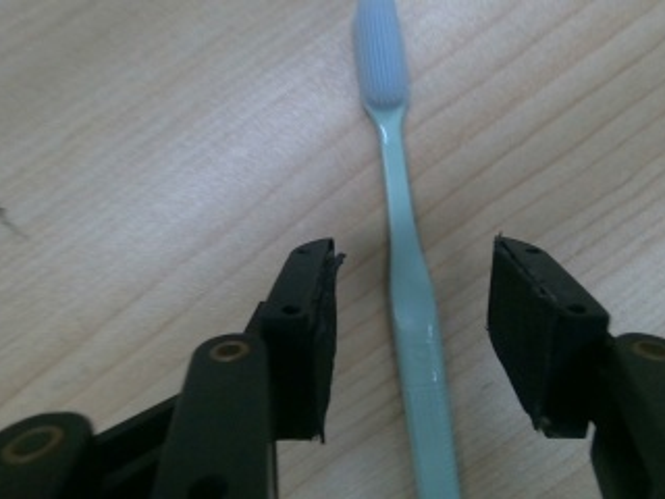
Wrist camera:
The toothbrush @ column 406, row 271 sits 12.5 centimetres from the camera.
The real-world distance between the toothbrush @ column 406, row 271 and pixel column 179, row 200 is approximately 6.6 centimetres.
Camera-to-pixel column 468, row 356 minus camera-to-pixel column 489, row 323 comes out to 3.1 centimetres.
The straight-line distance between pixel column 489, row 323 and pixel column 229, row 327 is 7.4 centimetres.
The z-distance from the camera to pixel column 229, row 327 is 13.4 centimetres.
